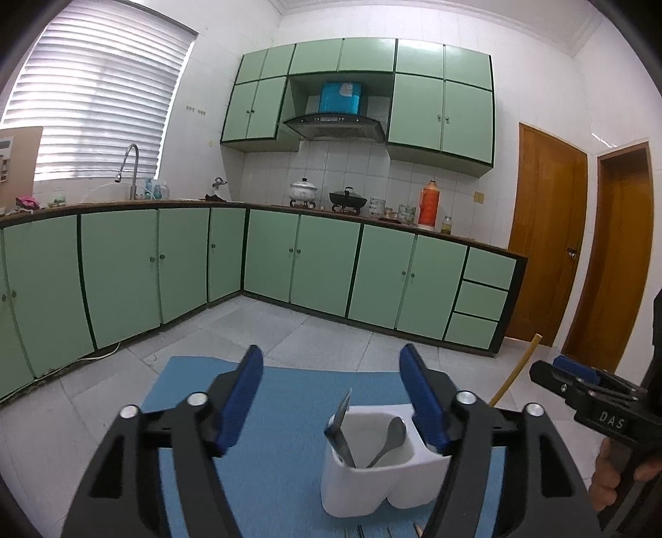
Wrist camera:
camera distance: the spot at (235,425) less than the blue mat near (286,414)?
yes
